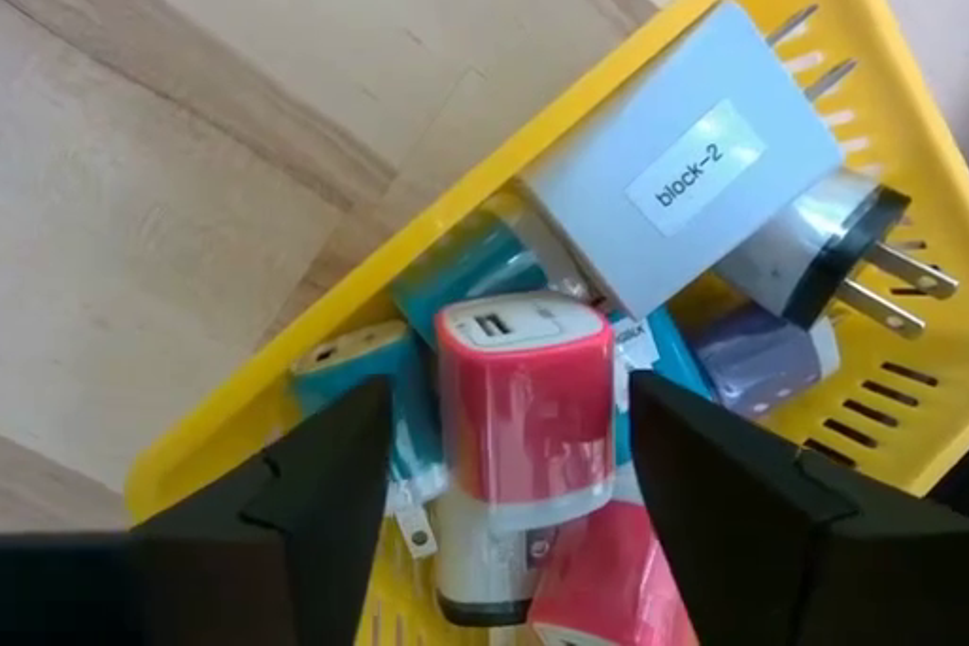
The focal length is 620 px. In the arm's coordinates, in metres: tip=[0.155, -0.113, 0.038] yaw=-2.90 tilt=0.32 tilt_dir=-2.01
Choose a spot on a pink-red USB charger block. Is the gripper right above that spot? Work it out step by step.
Pink-red USB charger block: at (514, 401)
Spot straight below the gripper: (523, 404)
Offset right in the image ~ -0.007 m
Offset up in the image ~ 0.006 m
Image right, in the arm's axes = (cos(yaw), sin(yaw)) = (cos(-2.90), sin(-2.90)) = (-0.971, -0.239)
Image up, in the arm's axes = (-sin(yaw), cos(yaw)) = (0.239, -0.971)
Move = offset right * image right + offset up * image up = -0.007 * (-0.971, -0.239) + 0.006 * (0.239, -0.971) = (0.008, -0.004) m
Goal = tip + move = (0.155, -0.113) + (0.008, -0.004) = (0.163, -0.117) m
Distance to move = sqrt(0.008**2 + (-0.004)**2) = 0.009 m
Lined up (within 0.02 m)? 0.009 < 0.02, so yes
